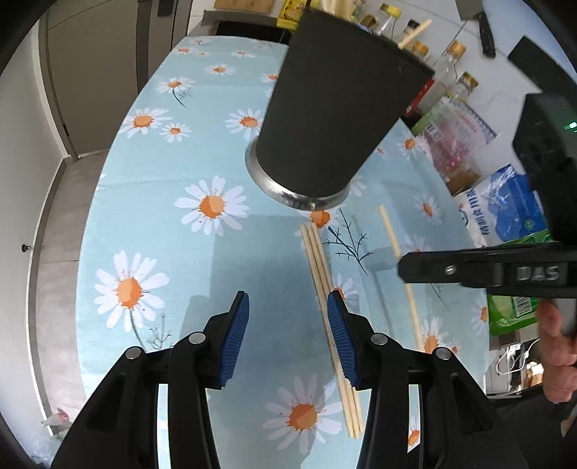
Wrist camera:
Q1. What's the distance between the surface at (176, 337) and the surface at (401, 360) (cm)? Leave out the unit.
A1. 13.8

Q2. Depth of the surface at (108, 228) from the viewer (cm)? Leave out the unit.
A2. 14.1

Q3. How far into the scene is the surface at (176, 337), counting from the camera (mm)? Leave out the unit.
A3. 130

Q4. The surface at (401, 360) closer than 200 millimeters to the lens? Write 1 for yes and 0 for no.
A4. 1

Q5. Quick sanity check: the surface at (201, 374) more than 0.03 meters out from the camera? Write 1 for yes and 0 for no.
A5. 1

